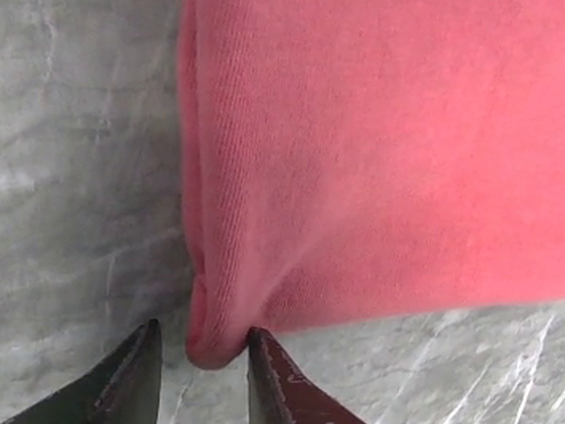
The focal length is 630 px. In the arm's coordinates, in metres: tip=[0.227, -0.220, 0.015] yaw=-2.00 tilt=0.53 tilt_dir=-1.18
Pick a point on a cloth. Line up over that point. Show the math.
Cloth: pixel (462, 90)
Going straight down, the gripper lands at: (202, 339)
Offset right in the image ≈ 0.067 m
Offset up in the image ≈ 0.053 m
Image right, in the arm's axes = (cos(yaw), sin(yaw)) = (cos(-2.00), sin(-2.00)) = (-0.416, -0.909)
Image up, in the arm's axes = (-sin(yaw), cos(yaw)) = (0.909, -0.416)
Move = offset right × image right + offset up × image up = 0.067 × (-0.416, -0.909) + 0.053 × (0.909, -0.416) = (0.020, -0.083) m
Target = tip + move = (0.227, -0.220) + (0.020, -0.083) = (0.247, -0.303) m
Length of the move = √(0.020² + (-0.083)²) = 0.085 m
Lined up already (within 0.02 m)? 0.085 ≥ 0.02, so no
